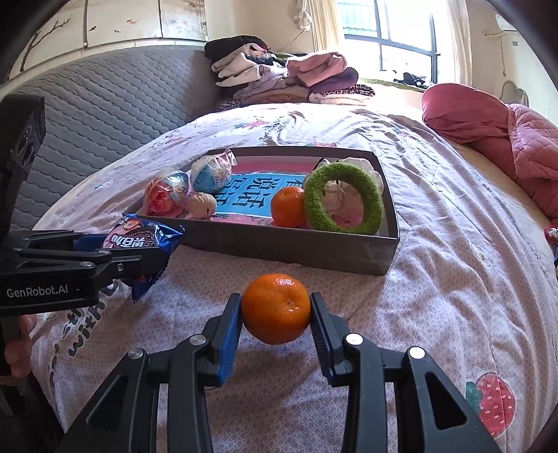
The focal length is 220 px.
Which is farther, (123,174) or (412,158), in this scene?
(123,174)

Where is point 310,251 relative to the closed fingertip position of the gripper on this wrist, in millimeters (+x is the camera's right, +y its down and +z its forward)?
(25, -31, 36)

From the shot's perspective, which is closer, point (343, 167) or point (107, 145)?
point (343, 167)

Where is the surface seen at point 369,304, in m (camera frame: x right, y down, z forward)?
(0.066, 0.044, 0.140)

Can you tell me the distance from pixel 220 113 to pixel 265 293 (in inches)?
40.26

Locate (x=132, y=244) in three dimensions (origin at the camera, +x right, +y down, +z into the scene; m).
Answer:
(-0.105, 0.000, 0.131)

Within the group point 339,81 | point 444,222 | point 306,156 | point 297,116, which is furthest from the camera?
point 339,81

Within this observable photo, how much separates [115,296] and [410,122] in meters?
0.82

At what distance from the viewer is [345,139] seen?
42.8 cm

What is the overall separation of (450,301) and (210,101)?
1.48m

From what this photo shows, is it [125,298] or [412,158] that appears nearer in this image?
[125,298]

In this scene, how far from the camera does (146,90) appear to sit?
0.68 m

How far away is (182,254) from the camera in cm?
19.6

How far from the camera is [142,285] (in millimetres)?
128

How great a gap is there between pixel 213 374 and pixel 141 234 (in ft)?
0.40

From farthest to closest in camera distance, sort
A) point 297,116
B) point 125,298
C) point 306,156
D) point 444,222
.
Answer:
1. point 297,116
2. point 306,156
3. point 444,222
4. point 125,298

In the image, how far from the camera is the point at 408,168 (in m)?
0.31

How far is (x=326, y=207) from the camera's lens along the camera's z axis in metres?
0.20

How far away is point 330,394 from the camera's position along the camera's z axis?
3.87 inches

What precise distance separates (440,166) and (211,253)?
44.4cm

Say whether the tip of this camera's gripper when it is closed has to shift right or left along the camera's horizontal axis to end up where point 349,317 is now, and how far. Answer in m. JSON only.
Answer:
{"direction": "right", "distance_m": 0.048}

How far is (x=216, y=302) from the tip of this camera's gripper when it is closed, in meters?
0.05

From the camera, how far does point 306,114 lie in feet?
2.12

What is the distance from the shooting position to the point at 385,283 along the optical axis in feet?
0.50

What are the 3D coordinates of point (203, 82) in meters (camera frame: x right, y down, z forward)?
(-0.467, -1.027, 1.018)

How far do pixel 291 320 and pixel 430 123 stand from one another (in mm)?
876

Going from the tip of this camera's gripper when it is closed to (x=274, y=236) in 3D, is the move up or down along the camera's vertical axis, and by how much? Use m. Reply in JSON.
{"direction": "up", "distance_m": 0.042}
